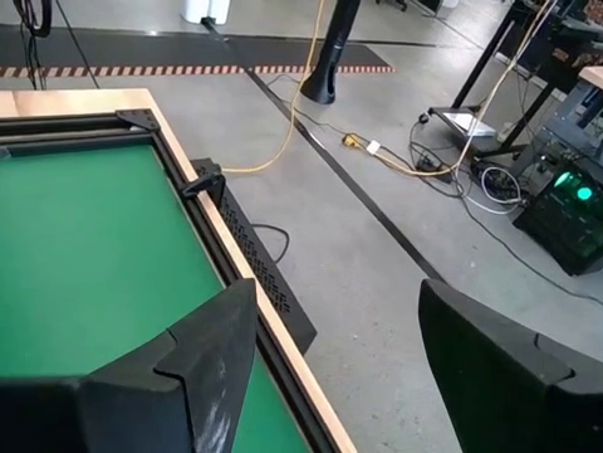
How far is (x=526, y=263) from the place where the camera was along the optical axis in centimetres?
244.7

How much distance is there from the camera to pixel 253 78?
314.4 cm

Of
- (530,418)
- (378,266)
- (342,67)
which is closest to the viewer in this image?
(530,418)

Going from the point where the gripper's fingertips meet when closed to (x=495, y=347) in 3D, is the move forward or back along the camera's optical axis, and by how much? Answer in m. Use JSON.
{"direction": "back", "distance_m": 0.038}

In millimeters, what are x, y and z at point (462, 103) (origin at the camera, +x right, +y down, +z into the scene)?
(1457, -1106, 3701)

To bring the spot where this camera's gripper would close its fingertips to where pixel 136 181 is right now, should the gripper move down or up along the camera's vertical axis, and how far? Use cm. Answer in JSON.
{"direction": "up", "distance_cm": 9.0}

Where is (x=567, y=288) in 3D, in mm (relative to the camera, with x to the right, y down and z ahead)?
(1560, 365, 2386)

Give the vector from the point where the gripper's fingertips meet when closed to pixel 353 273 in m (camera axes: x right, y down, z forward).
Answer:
(0.241, 0.208, 1.876)

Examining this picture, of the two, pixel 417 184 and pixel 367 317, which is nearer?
pixel 367 317

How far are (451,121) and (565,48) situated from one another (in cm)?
90.9

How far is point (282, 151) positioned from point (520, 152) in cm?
201.0

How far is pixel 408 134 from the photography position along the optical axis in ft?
10.63

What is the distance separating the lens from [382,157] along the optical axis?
112.54 inches

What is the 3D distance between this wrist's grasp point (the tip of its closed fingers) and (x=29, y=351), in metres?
0.45

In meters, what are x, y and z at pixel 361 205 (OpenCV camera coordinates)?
(0.347, -0.120, 2.394)

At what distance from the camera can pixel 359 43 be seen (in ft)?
14.63

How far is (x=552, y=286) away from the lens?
2364 mm

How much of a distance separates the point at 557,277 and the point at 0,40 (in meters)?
3.57

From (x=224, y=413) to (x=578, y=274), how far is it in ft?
9.86

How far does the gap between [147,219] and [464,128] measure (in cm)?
321.1

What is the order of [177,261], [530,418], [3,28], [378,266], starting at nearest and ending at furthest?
[530,418] < [177,261] < [378,266] < [3,28]

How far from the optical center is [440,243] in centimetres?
235.0

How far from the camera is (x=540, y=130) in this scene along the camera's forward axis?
298.7cm

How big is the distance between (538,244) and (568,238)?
6.73 inches

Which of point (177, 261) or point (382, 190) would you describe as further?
point (382, 190)

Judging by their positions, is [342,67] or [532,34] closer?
[532,34]

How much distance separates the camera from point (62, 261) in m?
0.51
